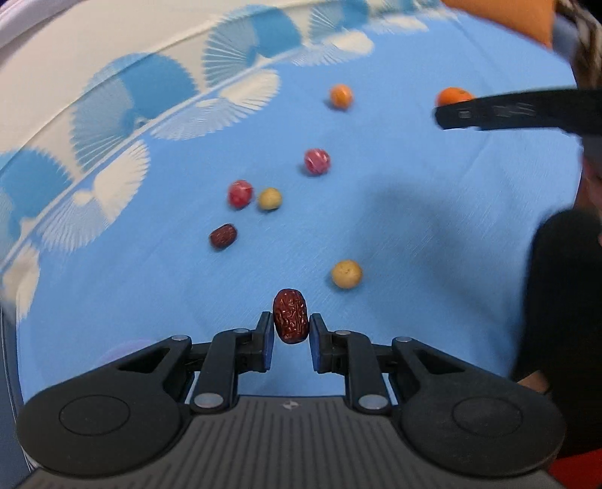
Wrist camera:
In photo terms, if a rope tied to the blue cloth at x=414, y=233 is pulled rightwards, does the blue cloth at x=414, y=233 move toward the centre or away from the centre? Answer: Away from the centre
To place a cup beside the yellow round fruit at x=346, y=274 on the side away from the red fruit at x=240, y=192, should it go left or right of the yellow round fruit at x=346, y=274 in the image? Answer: Right
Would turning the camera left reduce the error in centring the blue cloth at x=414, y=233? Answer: No
